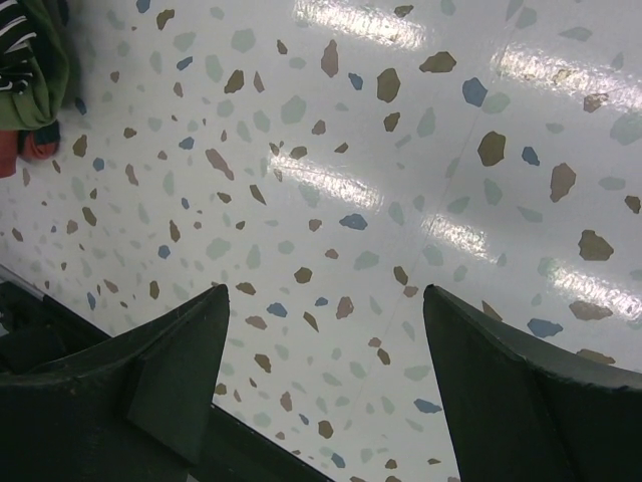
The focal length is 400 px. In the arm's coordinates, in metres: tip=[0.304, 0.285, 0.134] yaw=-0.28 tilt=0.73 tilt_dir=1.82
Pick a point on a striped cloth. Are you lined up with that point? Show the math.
Striped cloth: at (16, 74)
Going straight down, the gripper lands at: (404, 230)
Offset right in the image ≈ -0.271 m
Offset up in the image ≈ 0.103 m
Image right, in the arm's axes = (cos(yaw), sin(yaw)) = (cos(-0.28), sin(-0.28)) = (0.961, -0.276)
Image up, in the arm's axes = (-sin(yaw), cos(yaw)) = (0.276, 0.961)
Move = offset right × image right + offset up × image up = -0.271 × (0.961, -0.276) + 0.103 × (0.276, 0.961) = (-0.232, 0.174) m
New position = tip + move = (0.304, 0.285) + (-0.232, 0.174) = (0.072, 0.459) m
Length of the move = √((-0.232)² + 0.174²) = 0.290 m
Lined up (within 0.02 m)? 0.290 ≥ 0.02, so no
